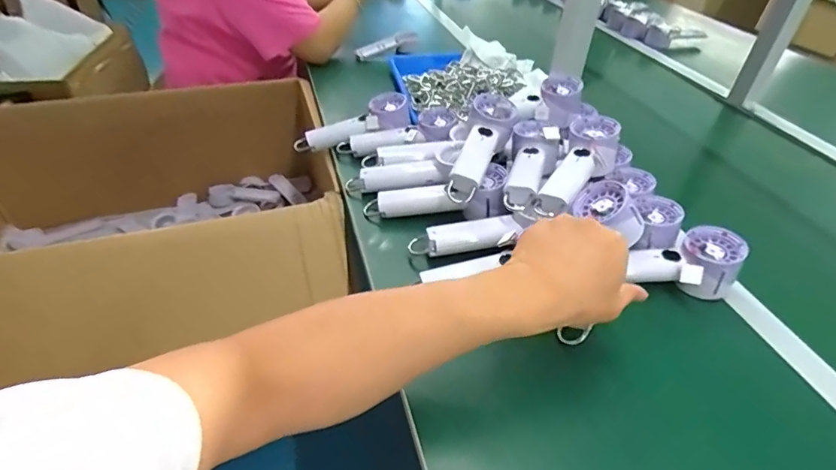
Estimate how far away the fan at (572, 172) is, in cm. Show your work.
Edges: (602, 115), (554, 216)
True span: about 14.5 cm
Span in the image = sqrt((602 - 554)^2 + (216 - 115)^2) = 112 px
Focal length: about 470 px
Depth = focal length * true span / span in the image = 470 * 14.5 / 112 = 60.8 cm
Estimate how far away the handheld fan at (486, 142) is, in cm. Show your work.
Edges: (501, 95), (453, 201)
True span: about 16.1 cm
Span in the image = sqrt((501 - 453)^2 + (201 - 95)^2) = 116 px
Depth = focal length * true span / span in the image = 470 * 16.1 / 116 = 65.2 cm
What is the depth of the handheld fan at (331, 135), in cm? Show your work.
Edges: (293, 144), (410, 112)
True span: about 20.0 cm
Span in the image = sqrt((410 - 293)^2 + (144 - 112)^2) = 121 px
Depth = focal length * true span / span in the image = 470 * 20.0 / 121 = 77.7 cm
